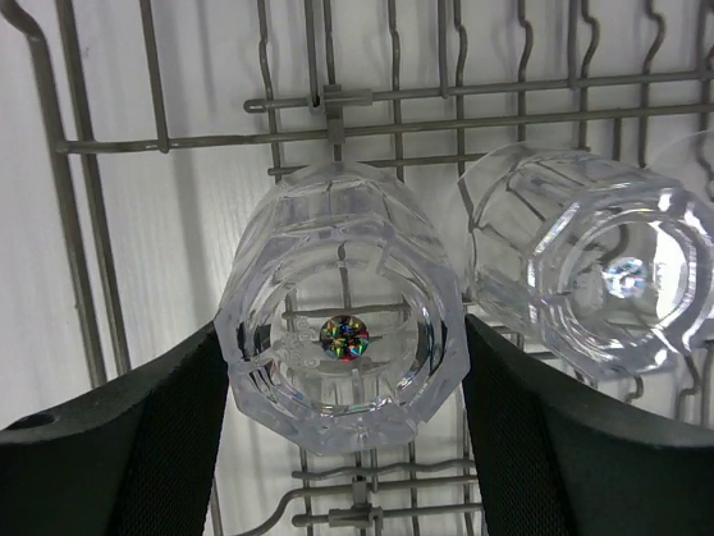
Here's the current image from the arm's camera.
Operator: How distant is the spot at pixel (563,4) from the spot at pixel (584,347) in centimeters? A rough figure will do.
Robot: 16 centimetres
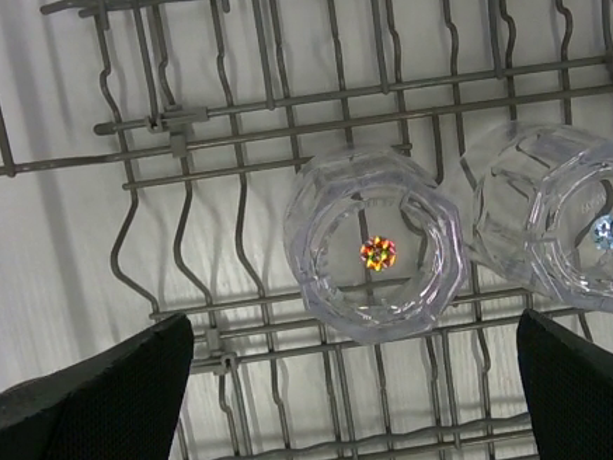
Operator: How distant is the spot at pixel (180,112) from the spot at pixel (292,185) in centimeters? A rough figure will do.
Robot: 7 centimetres
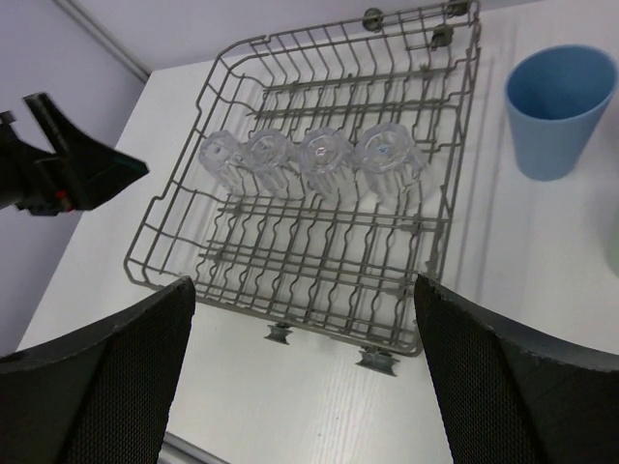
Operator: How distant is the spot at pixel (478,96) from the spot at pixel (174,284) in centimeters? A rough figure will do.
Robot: 51 centimetres
